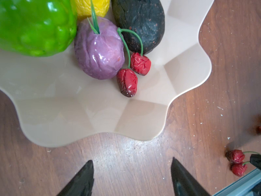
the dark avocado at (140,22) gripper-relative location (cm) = 0.9 right, 10.5 up and 7.5 forward
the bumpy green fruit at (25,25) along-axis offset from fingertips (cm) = 2.4
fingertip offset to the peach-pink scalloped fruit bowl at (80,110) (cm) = 5.7 left, 2.4 up and 4.3 forward
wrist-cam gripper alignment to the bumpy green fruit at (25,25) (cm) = 6.9 left and 9.6 up
